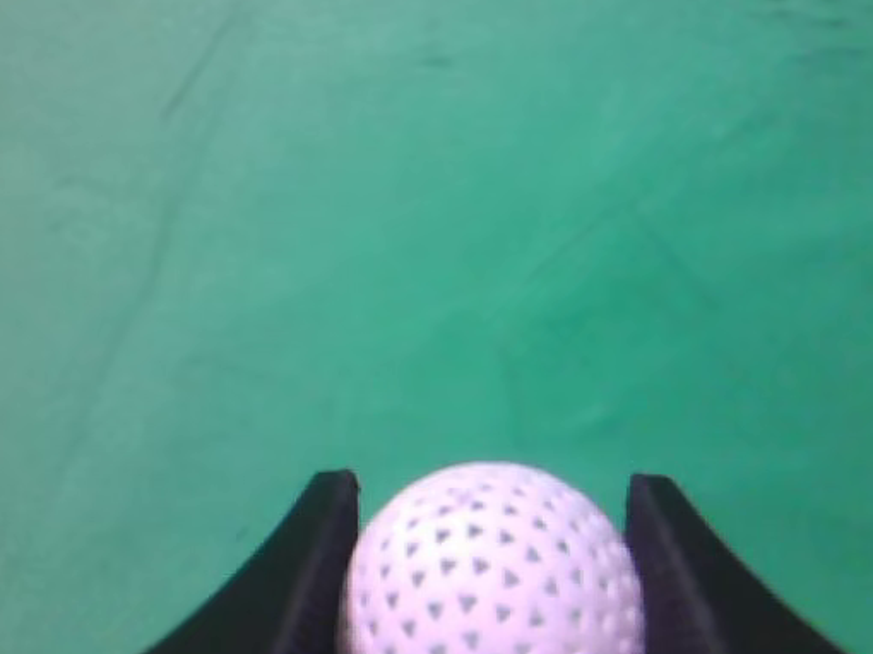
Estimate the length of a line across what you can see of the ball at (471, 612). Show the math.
Actual size ≈ 3.5 cm
Edge pixels: (341, 612), (642, 612)
Size in the image = 642 - 341 = 301 px
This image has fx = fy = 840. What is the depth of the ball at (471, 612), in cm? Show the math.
Distance from the camera = focal length * actual size / size in the image = 840 * 3.5 / 301 = 9.8 cm
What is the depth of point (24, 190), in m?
0.186
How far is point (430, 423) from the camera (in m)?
0.180
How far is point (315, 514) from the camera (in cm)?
10.2
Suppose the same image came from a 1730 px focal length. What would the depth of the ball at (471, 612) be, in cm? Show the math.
Distance from the camera = focal length * actual size / size in the image = 1730 * 3.5 / 301 = 20.1 cm
